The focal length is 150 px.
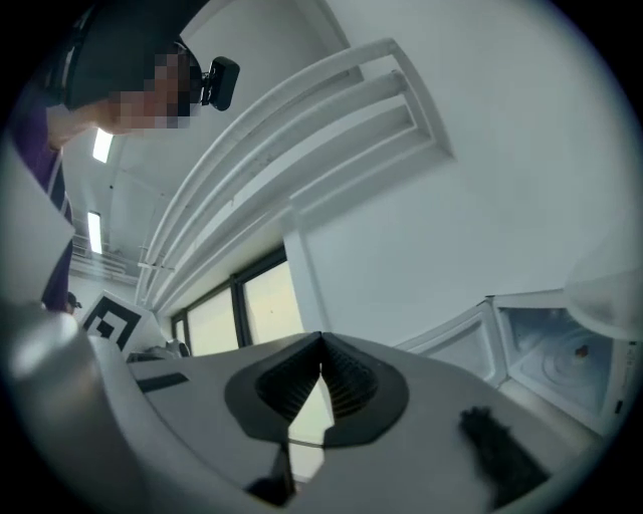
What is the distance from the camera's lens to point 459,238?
482 millimetres

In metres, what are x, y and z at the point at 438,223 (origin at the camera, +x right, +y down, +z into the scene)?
(0.477, -0.138, 0.537)

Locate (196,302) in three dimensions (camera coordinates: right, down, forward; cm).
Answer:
(-181.3, 65.9, 173.4)

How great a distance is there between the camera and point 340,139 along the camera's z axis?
0.769m

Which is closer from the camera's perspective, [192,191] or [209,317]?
[192,191]

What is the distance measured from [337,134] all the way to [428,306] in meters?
0.988

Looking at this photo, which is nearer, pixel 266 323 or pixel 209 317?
pixel 266 323

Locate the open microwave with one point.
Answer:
[558, 356]

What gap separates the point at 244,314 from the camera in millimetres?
1236

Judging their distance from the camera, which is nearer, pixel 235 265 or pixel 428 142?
pixel 428 142

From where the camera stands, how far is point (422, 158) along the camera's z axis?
62.8cm

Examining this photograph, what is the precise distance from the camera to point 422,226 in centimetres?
56.7

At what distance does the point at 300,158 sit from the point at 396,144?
57.9 cm

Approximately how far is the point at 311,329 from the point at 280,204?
79.3cm

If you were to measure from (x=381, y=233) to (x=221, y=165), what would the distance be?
933 mm

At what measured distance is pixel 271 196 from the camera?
101.1 cm

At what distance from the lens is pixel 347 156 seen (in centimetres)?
85.4

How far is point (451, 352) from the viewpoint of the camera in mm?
241
